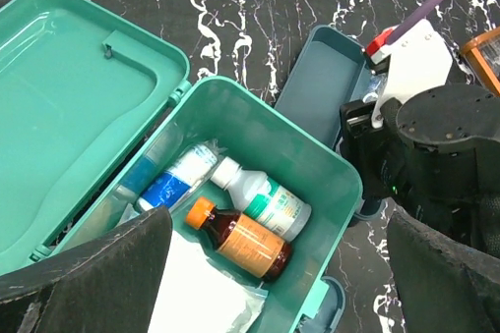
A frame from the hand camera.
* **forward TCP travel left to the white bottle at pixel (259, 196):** 133 mm.
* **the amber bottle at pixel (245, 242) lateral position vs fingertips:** 31 mm left.
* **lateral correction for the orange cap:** Left.
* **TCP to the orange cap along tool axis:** 113 mm.
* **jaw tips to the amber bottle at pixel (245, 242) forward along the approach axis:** 92 mm.
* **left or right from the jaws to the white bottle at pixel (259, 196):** Left.
